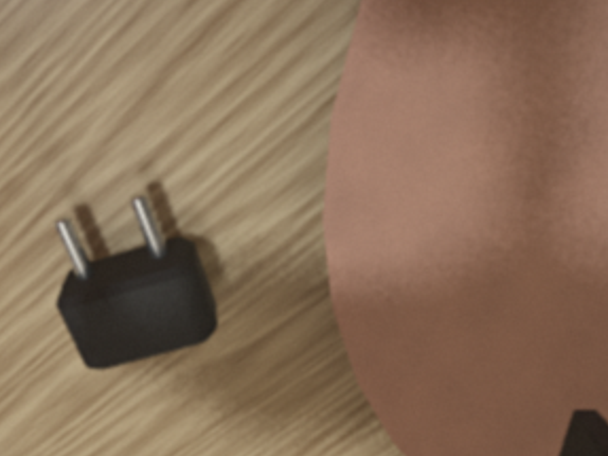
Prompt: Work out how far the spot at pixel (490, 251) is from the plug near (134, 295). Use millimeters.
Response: approx. 87 mm

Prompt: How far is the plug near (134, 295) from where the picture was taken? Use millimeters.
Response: approx. 164 mm

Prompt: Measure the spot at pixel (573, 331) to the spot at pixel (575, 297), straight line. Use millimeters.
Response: approx. 10 mm

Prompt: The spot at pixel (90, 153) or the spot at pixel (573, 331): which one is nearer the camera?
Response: the spot at pixel (90, 153)

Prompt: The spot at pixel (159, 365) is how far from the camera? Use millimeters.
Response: approx. 197 mm

